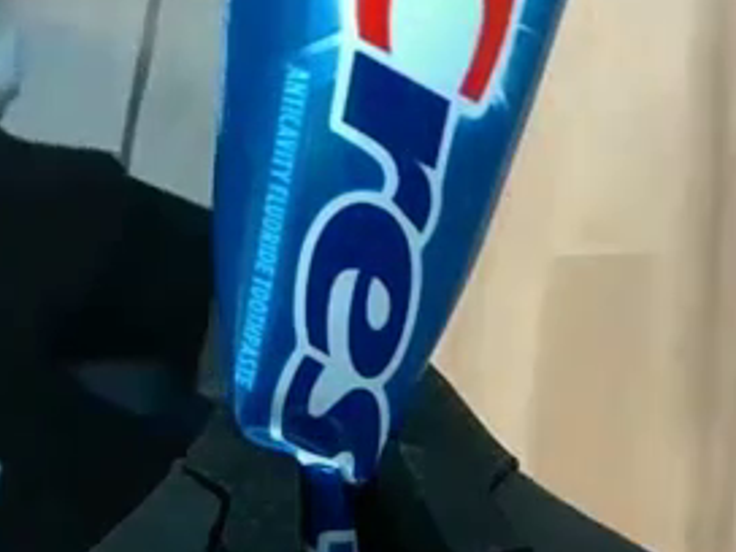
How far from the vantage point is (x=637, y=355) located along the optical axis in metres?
0.300

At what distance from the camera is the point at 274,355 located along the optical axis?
82 mm

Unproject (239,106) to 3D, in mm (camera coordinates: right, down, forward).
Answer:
(-11, -15, 76)

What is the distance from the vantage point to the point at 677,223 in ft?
0.985

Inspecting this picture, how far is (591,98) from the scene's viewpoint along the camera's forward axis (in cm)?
33.5

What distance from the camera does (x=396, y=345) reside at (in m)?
0.085

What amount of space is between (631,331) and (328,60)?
0.248 meters

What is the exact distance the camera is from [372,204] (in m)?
0.079

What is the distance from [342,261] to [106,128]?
8.299 feet

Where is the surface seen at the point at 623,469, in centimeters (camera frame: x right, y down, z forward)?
(7.9, 6.1, 29.4)

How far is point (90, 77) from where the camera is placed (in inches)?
103.74

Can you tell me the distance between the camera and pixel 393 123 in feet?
0.253

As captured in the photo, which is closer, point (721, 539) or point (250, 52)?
point (250, 52)

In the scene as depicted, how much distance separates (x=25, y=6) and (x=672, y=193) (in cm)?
342.4

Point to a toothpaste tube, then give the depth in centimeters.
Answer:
(401, 87), 7.6 centimeters

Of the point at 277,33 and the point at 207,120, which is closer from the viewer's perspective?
the point at 277,33

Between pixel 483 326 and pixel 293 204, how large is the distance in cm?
27.4

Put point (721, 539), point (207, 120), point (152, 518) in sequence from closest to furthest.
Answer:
point (152, 518)
point (721, 539)
point (207, 120)
